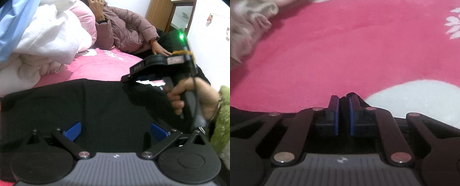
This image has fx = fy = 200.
[request] how much deeper in the frame is point (x=430, y=69) than point (x=413, y=131)
Report lengths in centimetres.
[reply] The gap is 8.0 cm.
[request] how much deeper in the frame is point (x=453, y=4) than point (x=327, y=88)
Report lengths in centimetres.
[reply] The gap is 3.5 cm.
[request] how much deeper in the frame is the pink blanket near (x=365, y=38) than point (x=356, y=82)
Report lengths in centimetres.
[reply] The gap is 3.5 cm.
[request] Give me the depth of point (x=279, y=73). Report lengths in centimetres.
[reply] About 20.6 cm from the camera.
[request] Given 50 cm, is point (x=251, y=30) nearer the camera than that?
[reply] yes
[request] Report the point-to-point distance between the pink blanket near (x=365, y=38) and point (x=430, y=69). Report lengths in centimetres.
[reply] The distance is about 8.0 cm.
